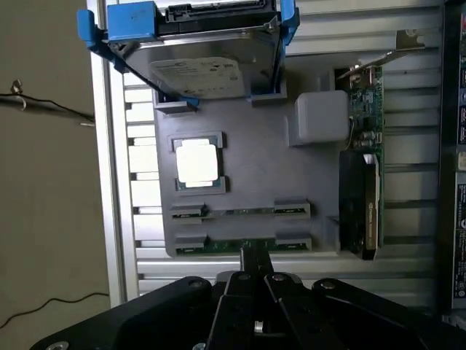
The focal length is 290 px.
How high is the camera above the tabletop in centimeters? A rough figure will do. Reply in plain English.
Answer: The camera is 32 centimetres above the tabletop.
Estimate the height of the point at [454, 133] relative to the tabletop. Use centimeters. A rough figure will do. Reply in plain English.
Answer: The point at [454, 133] is 2 centimetres above the tabletop.
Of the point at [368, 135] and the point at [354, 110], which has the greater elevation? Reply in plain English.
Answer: Of the point at [368, 135] and the point at [354, 110], the point at [368, 135] is higher.
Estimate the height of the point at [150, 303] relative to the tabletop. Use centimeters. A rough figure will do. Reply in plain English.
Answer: Relative to the tabletop, the height of the point at [150, 303] is 23 centimetres.
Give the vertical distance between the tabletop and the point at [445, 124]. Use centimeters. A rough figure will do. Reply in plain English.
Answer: Measured up from the tabletop, the point at [445, 124] is at 2 centimetres.
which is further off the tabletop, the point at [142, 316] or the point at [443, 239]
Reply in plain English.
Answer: The one that's higher is the point at [142, 316].
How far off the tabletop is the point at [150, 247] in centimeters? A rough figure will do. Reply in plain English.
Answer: Relative to the tabletop, the height of the point at [150, 247] is 0 centimetres.
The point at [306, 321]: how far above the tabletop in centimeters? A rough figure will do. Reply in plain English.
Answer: Measured up from the tabletop, the point at [306, 321] is at 24 centimetres.
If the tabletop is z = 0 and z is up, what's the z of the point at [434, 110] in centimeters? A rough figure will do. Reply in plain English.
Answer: The point at [434, 110] is 0 centimetres above the tabletop.
